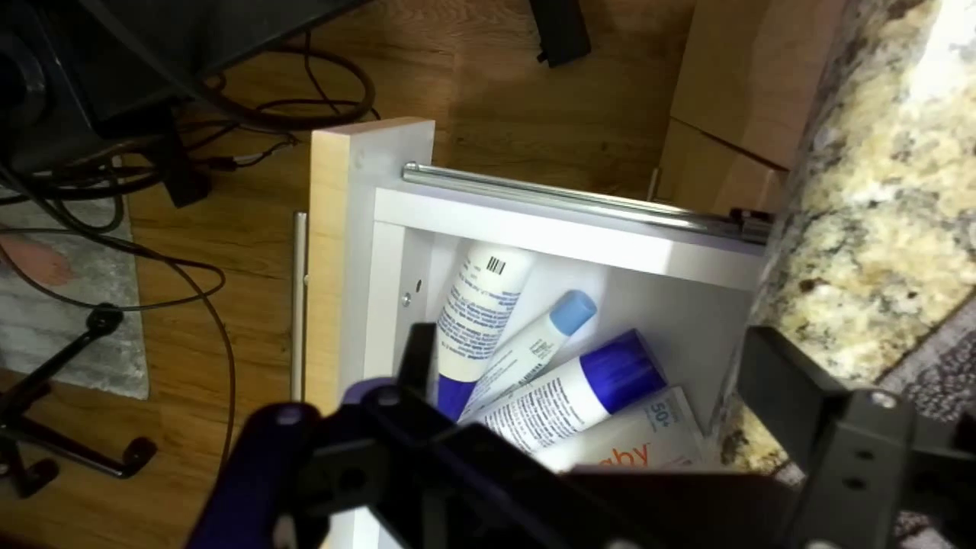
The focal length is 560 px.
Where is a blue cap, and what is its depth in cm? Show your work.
Location: (574, 307)
Edge pixels: (556, 327), (587, 296)
Size in pixels = sqrt((587 - 556)^2 + (327 - 296)^2) = 44 px
Physical size: about 2.6 cm
Depth = focal length * physical size / size in pixels = 560 * 2.6 / 44 = 33.1 cm
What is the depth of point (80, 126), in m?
0.339
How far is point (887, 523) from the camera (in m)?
0.076
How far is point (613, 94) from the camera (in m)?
0.930
